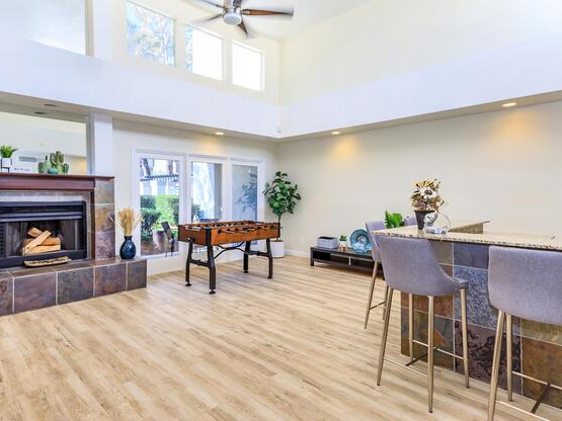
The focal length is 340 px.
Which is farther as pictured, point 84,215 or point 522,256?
point 84,215

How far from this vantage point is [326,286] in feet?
16.5

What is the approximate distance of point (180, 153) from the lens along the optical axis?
242 inches

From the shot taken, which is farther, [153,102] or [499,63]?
[153,102]

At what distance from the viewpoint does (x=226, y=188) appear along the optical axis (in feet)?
22.5

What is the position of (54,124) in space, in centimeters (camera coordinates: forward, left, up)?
(795, 534, 202)

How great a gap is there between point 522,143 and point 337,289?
3167mm

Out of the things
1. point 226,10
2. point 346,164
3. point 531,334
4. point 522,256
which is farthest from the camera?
point 346,164

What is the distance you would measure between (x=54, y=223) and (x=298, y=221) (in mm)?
4520

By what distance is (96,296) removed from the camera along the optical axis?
173 inches

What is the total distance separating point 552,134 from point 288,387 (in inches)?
180

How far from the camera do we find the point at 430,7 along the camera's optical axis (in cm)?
513

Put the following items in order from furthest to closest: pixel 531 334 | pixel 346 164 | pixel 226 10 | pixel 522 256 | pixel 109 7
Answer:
1. pixel 346 164
2. pixel 109 7
3. pixel 226 10
4. pixel 531 334
5. pixel 522 256

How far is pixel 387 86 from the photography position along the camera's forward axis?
211 inches

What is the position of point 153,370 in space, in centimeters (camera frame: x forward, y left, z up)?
(259, 97, -122)

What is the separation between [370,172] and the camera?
629 cm

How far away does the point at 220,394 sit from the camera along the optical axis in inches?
91.0

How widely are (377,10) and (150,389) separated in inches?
241

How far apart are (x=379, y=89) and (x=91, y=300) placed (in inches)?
201

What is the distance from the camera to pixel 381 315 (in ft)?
12.4

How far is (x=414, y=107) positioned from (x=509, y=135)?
51.2 inches

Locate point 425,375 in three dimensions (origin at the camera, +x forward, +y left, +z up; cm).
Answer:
(254, -106, -121)

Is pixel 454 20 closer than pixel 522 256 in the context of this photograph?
No
